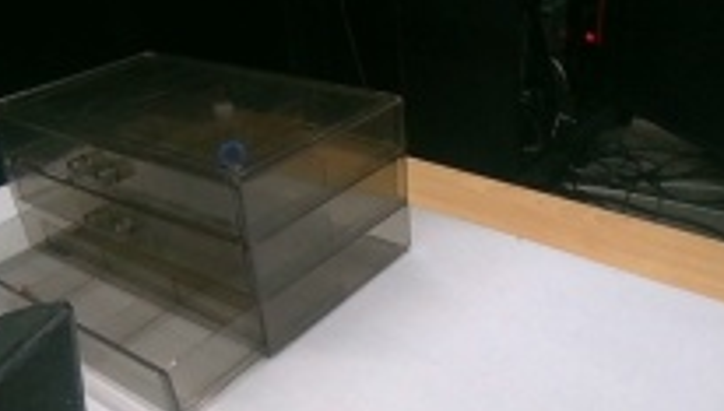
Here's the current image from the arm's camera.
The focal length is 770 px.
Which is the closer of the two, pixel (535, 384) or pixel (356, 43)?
pixel (535, 384)
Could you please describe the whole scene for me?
A smoky, see-through plastic drawer unit sits on a white surface with its bottom drawer pulled open. A strip of light wood runs along the edge of the surface, and the background is dark with some tangled cables and a small red light. Part of a dark object shows in the lower left corner.
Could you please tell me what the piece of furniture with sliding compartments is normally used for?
Storing small items
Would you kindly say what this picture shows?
It shows a translucent grey plastic drawer unit with its lowest drawer open, standing on a white surface.
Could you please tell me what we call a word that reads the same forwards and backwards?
A palindrome
